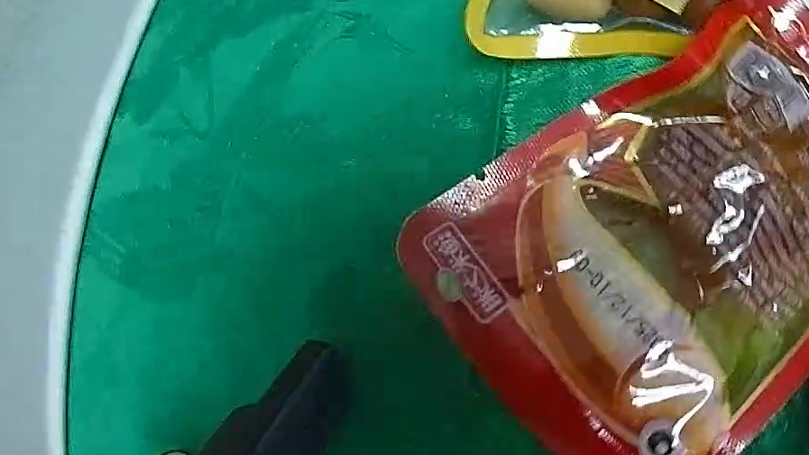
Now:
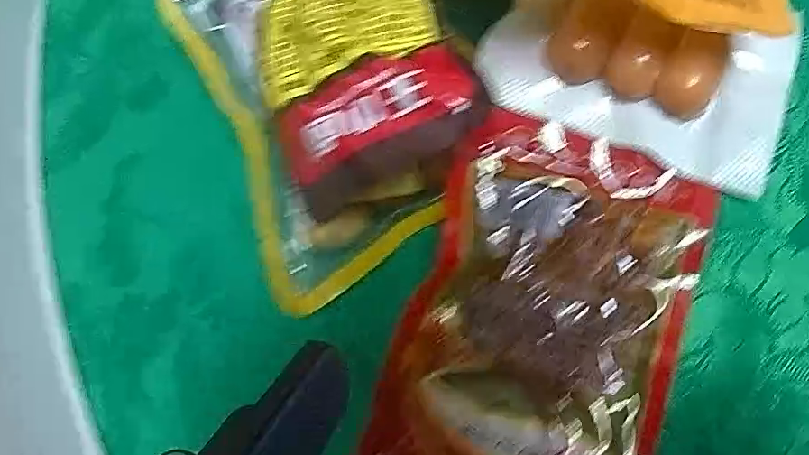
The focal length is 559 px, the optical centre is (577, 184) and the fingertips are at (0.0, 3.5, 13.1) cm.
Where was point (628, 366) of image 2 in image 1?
[792, 305]
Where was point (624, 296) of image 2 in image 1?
out of view
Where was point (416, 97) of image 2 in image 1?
out of view
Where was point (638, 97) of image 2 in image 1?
out of view
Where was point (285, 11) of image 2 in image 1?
out of view
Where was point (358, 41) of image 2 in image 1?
out of view
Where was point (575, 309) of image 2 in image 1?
[777, 203]
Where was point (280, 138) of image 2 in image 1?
out of view
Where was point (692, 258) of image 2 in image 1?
out of view
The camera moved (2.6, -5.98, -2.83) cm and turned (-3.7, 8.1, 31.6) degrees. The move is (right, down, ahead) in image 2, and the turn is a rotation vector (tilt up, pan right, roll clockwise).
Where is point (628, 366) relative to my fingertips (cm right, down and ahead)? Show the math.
In image 1: (792, 305)
Lens distortion: large, but it mostly cancels out here
Without the rotation = (792, 305) rotated by (3.7, -8.1, -31.6) degrees = (728, 162)
Disparity in y = 162 - 366 = -204 px
Pixels from centre = 162 - 184 = -22 px
Depth = (focal length × move down - pixels from centre × move ahead) / disparity = (559 × (-5.98) - (-22) × (-2.83)) / (-204) = (-3342.82 - 62.26) / (-204) = -3405.08 / (-204) = 16.7 cm
Right of the camera ≈ 1.6 cm
Down from the camera ≈ 5.7 cm
Offset = (right, down, depth) - fingertips = (1.6, 5.7, 16.7) - (0.0, 3.5, 13.1) = (1.6, 2.2, 3.6) cm
Is that point where the fingertips would close? no
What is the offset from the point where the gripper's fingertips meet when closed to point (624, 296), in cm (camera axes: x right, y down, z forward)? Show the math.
In image 1: out of view, so can't triangulate
Depth ≈ 16.4 cm
Right of the camera = (x - centre x) × depth / focal length = (624 - 577) × 16.4 / 559 = 1.4 cm
Down from the camera = (y - centre y) × depth / focal length = (296 - 184) × 16.4 / 559 = 3.3 cm
Offset = (right, down, depth) - fingertips = (1.4, 3.3, 16.4) - (0.0, 3.5, 13.1) = (1.4, -0.2, 3.3) cm
Is that point where the fingertips would close? no
